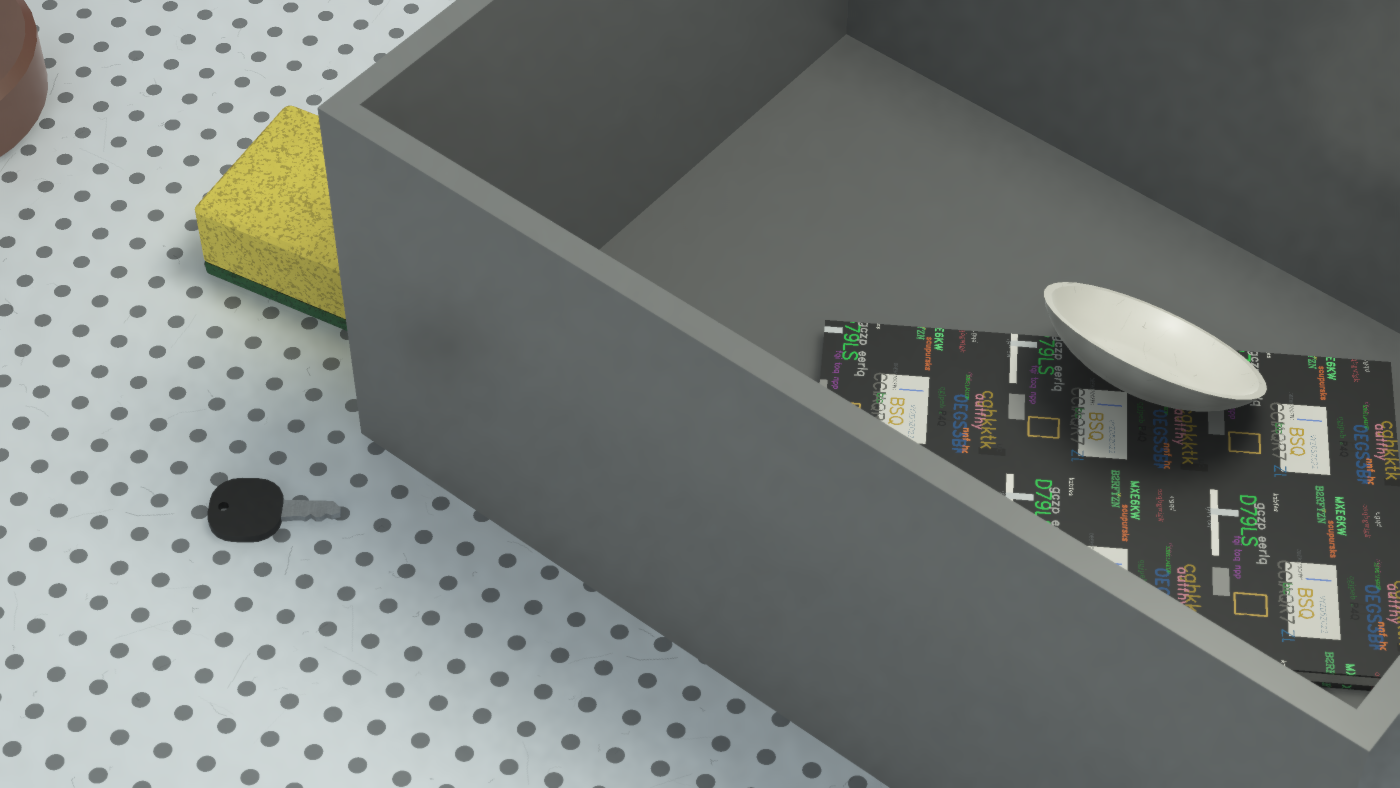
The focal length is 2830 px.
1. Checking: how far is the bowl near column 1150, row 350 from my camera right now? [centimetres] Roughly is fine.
108 centimeters
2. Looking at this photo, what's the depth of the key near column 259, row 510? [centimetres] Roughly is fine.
104 centimeters
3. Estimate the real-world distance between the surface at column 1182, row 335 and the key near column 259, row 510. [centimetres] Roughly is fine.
36 centimeters
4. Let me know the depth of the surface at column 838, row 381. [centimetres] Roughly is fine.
107 centimeters
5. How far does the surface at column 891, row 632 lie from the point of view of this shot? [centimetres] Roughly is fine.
91 centimeters
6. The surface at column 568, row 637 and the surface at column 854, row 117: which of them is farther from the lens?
The surface at column 854, row 117
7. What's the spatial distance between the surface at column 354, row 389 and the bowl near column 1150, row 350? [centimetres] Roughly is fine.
30 centimeters
